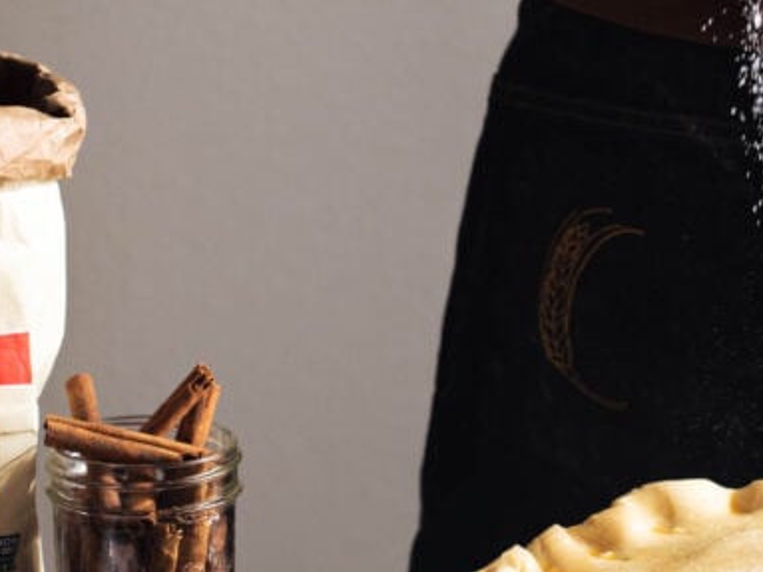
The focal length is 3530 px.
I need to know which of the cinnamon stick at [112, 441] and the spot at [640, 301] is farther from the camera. the spot at [640, 301]
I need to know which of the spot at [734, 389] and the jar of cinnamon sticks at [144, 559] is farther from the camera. the spot at [734, 389]
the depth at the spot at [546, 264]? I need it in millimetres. 1498 millimetres
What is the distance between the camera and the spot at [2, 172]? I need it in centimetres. 130.0 centimetres
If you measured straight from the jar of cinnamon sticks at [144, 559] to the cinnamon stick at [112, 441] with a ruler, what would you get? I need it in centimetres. 4.3 centimetres
